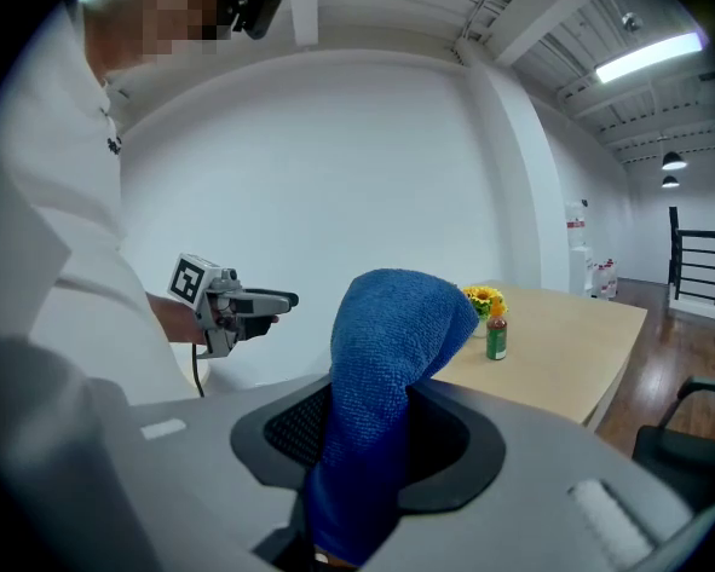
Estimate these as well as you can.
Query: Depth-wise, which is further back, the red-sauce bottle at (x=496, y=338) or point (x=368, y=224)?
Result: point (x=368, y=224)
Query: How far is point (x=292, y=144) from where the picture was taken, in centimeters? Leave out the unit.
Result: 92.8
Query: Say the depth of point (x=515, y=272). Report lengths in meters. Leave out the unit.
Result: 1.143
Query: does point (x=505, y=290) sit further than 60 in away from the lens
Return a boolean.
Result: false
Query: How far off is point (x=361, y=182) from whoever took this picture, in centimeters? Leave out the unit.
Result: 99.5
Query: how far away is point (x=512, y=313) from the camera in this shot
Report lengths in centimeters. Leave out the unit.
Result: 60.8
